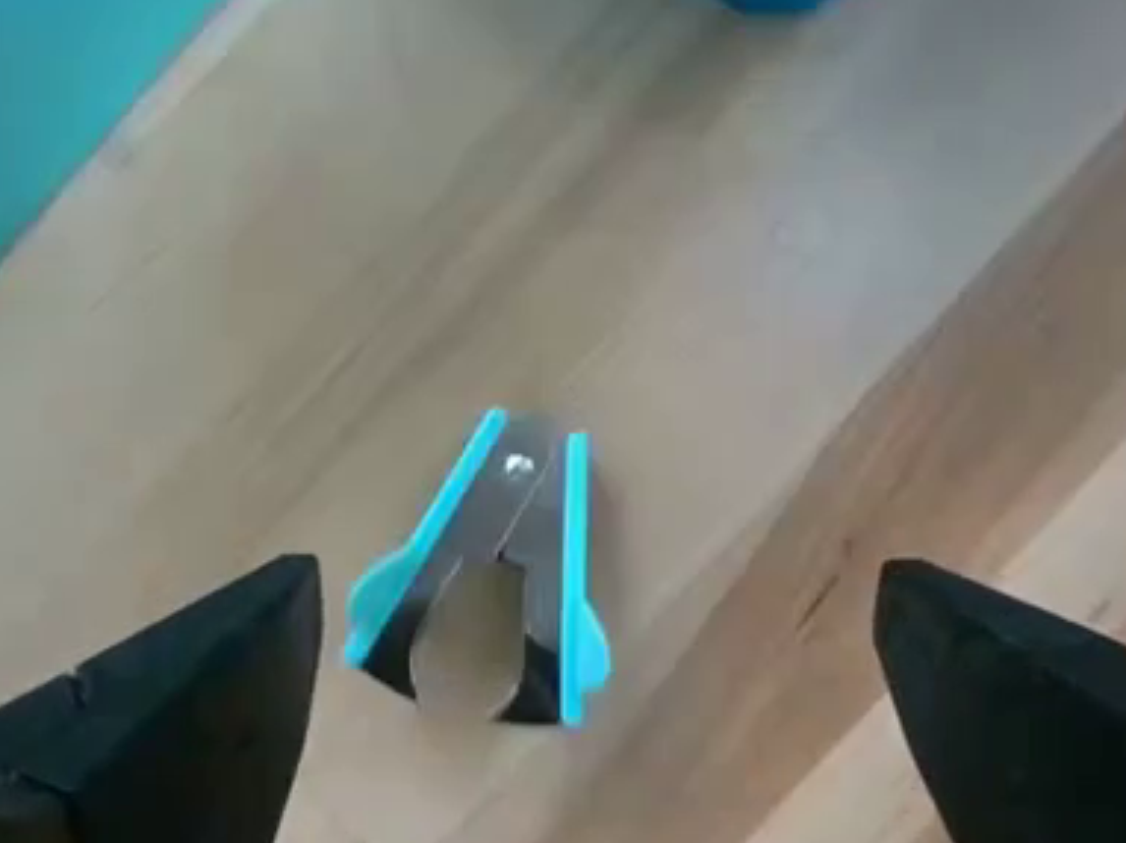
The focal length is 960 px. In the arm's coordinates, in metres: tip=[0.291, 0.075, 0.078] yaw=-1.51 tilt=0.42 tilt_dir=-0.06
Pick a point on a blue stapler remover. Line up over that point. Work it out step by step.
Blue stapler remover: pixel (520, 493)
Going straight down, the gripper lands at: (556, 584)
Offset right in the picture: about -0.006 m
Offset up in the picture: about 0.016 m
Picture right, in the arm's axes = (cos(yaw), sin(yaw)) = (cos(-1.51), sin(-1.51)) = (0.061, -0.998)
Picture up, in the arm's axes = (-sin(yaw), cos(yaw)) = (0.998, 0.061)
Move = offset right * picture right + offset up * picture up = -0.006 * (0.061, -0.998) + 0.016 * (0.998, 0.061) = (0.016, 0.007) m
Target = tip + move = (0.291, 0.075) + (0.016, 0.007) = (0.307, 0.082) m
Distance to move = sqrt(0.016^2 + 0.007^2) = 0.017 m
Lined up before moving (within 0.02 m)? 0.017 < 0.02, so yes
